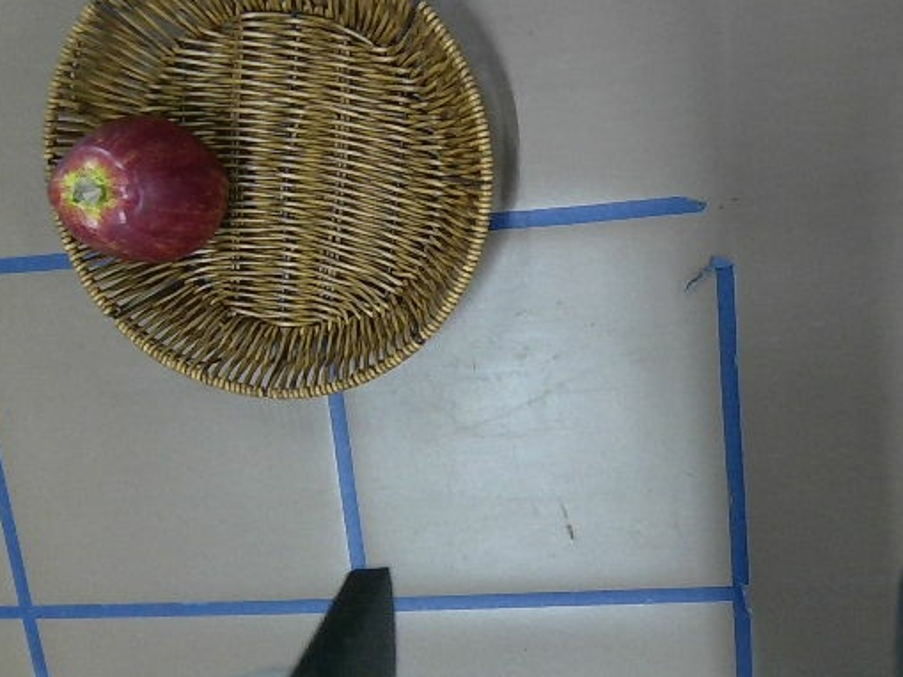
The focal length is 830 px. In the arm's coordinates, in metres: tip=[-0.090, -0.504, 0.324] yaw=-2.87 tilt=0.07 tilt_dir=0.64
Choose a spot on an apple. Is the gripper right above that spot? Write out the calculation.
Apple: pixel (139, 190)
Where the gripper would land: (637, 260)
Offset right in the picture ≈ -0.244 m
Offset up in the picture ≈ 0.048 m
Picture right, in the arm's axes = (cos(yaw), sin(yaw)) = (cos(-2.87), sin(-2.87)) = (-0.963, -0.268)
Picture up, in the arm's axes = (-sin(yaw), cos(yaw)) = (0.268, -0.963)
Move = offset right * picture right + offset up * picture up = -0.244 * (-0.963, -0.268) + 0.048 * (0.268, -0.963) = (0.248, 0.019) m
Goal = tip + move = (-0.090, -0.504) + (0.248, 0.019) = (0.158, -0.485) m
Length of the move = sqrt(0.248^2 + 0.019^2) = 0.249 m
Lined up (within 0.02 m)? 0.249 >= 0.02, so no
